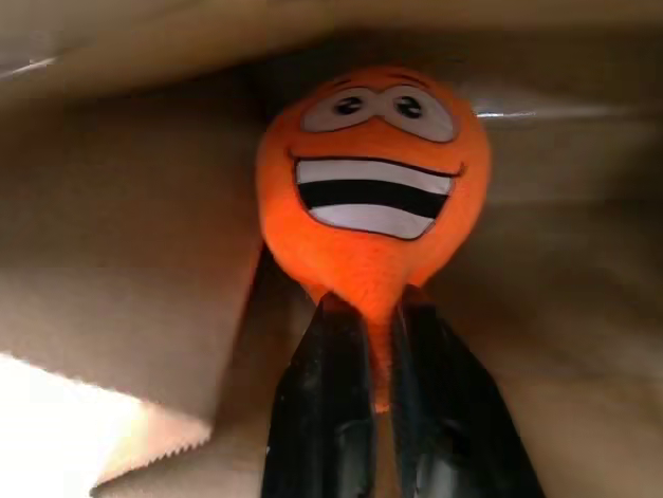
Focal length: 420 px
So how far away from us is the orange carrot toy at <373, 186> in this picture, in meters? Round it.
0.09 m

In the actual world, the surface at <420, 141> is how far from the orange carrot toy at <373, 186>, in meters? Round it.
0.02 m

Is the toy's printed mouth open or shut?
The mouth is open in a wide grin.

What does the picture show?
The picture shows a dark two-jawed gripper at an orange toy with a grinning cartoon face, among brown cardboard-like surfaces.

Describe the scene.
A bright orange soft-looking toy with a cartoon face sits between the two dark jaws of a gripper. Brown, cardboard-like surfaces surround it, with a jagged edge at the lower left. A bright white area shows in the bottom left corner.

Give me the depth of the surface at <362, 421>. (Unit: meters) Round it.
0.06 m

